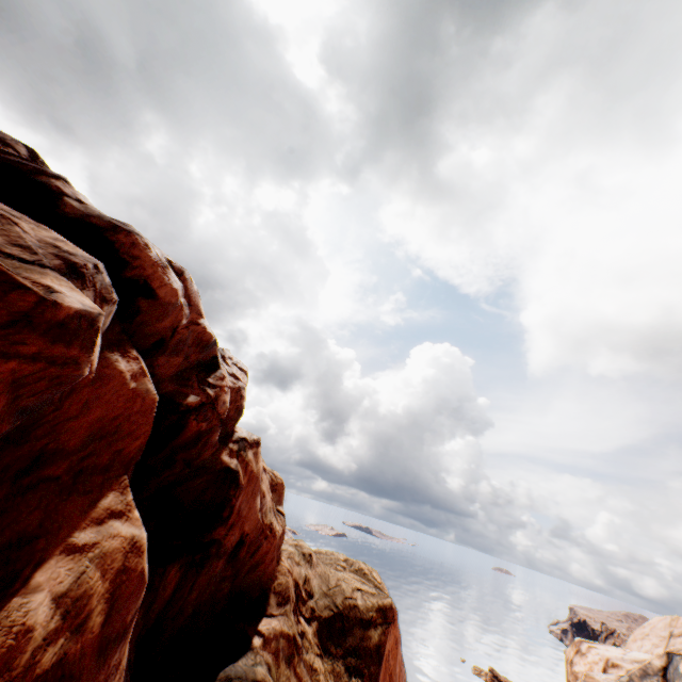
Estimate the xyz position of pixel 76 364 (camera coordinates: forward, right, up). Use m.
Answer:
(4.30, -3.34, -0.30)

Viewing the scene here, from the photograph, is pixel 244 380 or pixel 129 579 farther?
pixel 244 380

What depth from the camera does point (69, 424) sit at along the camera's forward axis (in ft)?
18.4

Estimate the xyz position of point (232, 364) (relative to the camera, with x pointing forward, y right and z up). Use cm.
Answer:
(1479, -469, -104)

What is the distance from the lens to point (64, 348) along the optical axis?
13.3 feet

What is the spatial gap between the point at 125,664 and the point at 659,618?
85.1 meters

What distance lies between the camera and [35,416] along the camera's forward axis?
496cm

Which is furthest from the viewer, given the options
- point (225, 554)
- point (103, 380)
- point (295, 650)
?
point (295, 650)

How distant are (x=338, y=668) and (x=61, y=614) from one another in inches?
559

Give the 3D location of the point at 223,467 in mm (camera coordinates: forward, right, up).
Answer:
(11234, -3879, -4160)

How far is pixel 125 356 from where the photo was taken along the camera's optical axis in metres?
6.61

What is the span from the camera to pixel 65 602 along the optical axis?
15.8 feet

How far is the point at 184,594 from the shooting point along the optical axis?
32.5ft

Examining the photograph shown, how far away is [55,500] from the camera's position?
5.53 metres

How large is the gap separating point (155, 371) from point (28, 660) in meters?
6.06

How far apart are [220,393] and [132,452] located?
4366mm

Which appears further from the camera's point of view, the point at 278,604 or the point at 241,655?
the point at 278,604

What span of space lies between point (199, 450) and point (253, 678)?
21.7 ft

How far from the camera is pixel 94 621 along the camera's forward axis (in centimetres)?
514

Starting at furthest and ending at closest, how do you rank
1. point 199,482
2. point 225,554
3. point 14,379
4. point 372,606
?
point 372,606 > point 225,554 > point 199,482 > point 14,379

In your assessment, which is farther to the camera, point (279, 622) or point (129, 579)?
point (279, 622)

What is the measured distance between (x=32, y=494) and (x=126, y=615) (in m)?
2.68

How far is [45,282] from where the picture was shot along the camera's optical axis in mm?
3922
